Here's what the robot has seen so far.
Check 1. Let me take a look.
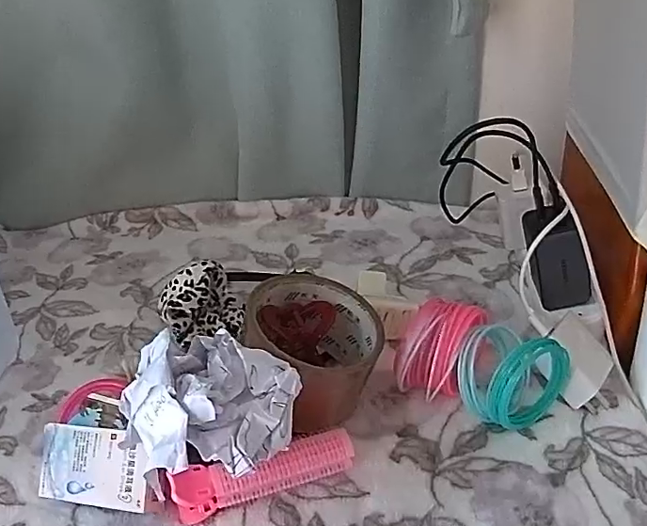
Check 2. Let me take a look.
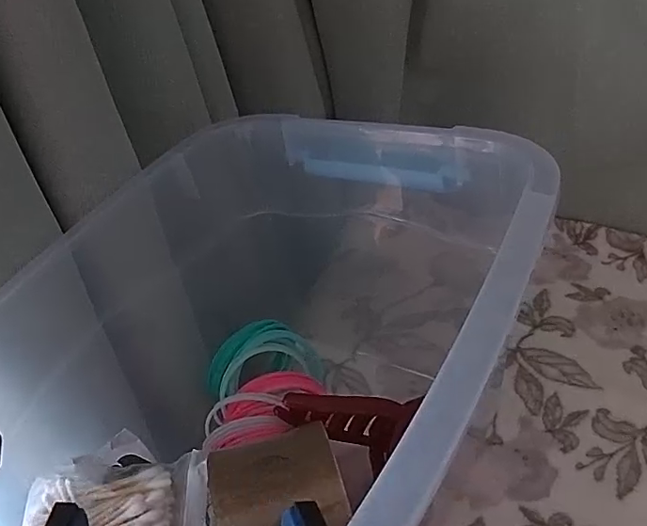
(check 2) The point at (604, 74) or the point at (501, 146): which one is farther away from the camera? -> point at (604, 74)
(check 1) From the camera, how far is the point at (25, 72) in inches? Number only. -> 19.3
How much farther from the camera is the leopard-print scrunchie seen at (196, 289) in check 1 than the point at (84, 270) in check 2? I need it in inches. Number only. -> 4.5
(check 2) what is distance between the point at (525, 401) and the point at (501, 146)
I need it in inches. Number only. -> 6.5
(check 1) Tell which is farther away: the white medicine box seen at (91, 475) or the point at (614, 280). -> point at (614, 280)
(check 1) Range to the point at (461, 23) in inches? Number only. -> 16.8
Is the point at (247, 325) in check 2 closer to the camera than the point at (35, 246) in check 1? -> Yes
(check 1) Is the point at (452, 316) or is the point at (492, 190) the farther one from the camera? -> point at (492, 190)
